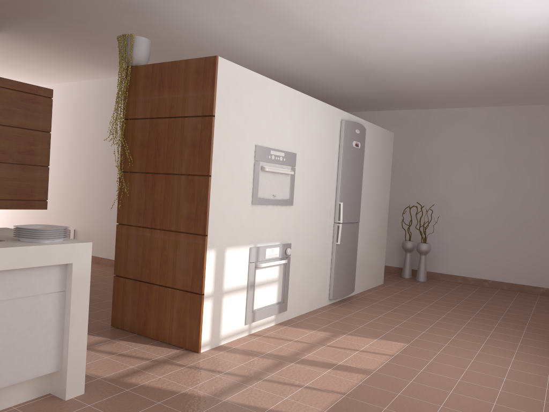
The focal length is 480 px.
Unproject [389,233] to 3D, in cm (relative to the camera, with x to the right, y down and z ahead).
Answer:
(178, 43, 735)

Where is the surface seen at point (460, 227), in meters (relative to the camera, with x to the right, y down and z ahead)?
(2.66, 0.30, 6.80)

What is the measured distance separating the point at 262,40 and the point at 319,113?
0.85 metres

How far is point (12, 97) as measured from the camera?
440 cm

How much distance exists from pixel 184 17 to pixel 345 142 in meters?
1.97

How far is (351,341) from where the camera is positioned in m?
3.69

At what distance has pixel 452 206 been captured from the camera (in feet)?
22.5

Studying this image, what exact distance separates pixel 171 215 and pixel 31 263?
124cm

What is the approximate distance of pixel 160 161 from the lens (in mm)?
3423

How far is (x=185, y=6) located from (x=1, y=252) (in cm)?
240

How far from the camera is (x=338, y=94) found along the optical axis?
646 cm

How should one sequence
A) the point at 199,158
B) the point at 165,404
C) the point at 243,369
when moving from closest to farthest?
1. the point at 165,404
2. the point at 243,369
3. the point at 199,158

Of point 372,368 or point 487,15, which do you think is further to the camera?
point 487,15

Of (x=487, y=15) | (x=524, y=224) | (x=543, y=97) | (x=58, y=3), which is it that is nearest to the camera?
(x=487, y=15)

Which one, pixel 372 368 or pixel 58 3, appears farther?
pixel 58 3

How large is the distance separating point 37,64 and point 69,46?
1172 millimetres

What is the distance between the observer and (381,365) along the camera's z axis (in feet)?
10.5

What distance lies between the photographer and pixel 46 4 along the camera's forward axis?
379cm

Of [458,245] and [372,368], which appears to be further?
[458,245]

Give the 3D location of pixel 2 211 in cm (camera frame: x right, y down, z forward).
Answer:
(-440, 9, 770)

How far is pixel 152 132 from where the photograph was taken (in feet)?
11.4

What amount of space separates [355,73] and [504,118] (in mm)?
2569

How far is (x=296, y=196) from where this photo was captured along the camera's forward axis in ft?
13.7
